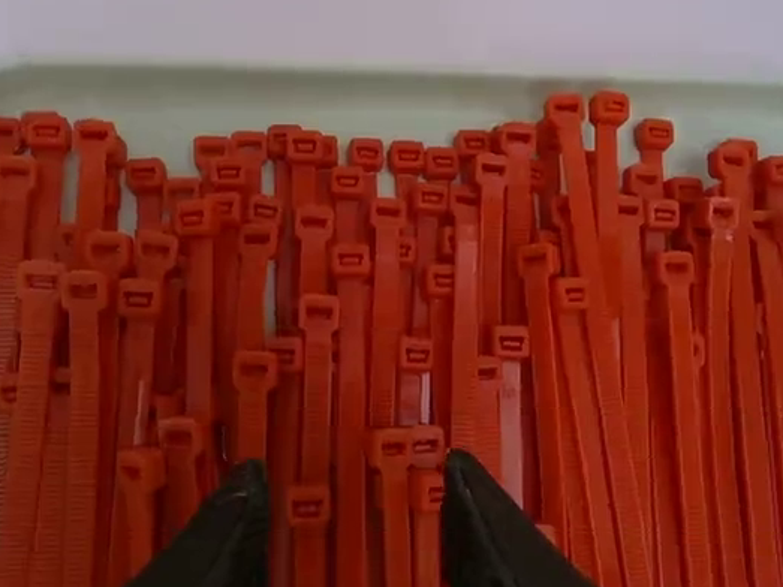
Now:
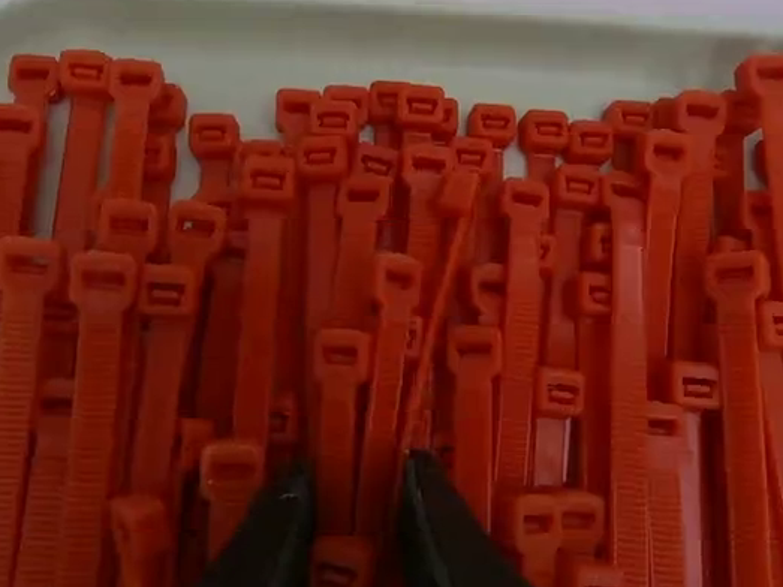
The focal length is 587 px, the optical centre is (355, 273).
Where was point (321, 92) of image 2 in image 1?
[229, 137]
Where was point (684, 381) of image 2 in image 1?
[501, 339]
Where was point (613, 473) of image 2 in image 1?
[452, 409]
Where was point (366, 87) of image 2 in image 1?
[263, 131]
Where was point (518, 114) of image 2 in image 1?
[385, 145]
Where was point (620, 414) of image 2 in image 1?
[458, 366]
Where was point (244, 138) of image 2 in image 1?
[170, 176]
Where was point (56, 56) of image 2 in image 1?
[18, 117]
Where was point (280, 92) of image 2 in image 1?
[196, 139]
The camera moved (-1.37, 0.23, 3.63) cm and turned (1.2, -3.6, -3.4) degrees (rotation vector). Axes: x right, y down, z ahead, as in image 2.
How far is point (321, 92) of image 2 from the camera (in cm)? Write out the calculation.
Match in image 1: (229, 137)
Lens distortion: small
Corrected for the turn = (229, 137) rotated by (-1.2, 3.6, 3.4) degrees = (275, 145)
Disparity in y = 145 − 92 = 53 px
Pixels from centre = 145 − 273 = -128 px
Depth = (focal length × move down − pixels from centre × move ahead) / disparity = (587 × 0.23 − (-128) × 3.63) / 53 = (135.01 − (-464.64)) / 53 = 599.65 / 53 = 11.3 cm
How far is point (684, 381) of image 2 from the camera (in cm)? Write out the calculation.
Match in image 1: (501, 339)
Lens distortion: small
Corrected for the turn = (501, 339) rotated by (-1.2, 3.6, 3.4) degrees = (537, 363)
Disparity in x = 537 − 684 = -147 px
Pixels from centre = 537 − 355 = 182 px
Depth = (focal length × move right − pixels from centre × move ahead) / disparity = (587 × (-1.37) − 182 × 3.63) / (-147) = (-804.19 − 660.66) / (-147) = -1464.85 / (-147) = 10.0 cm
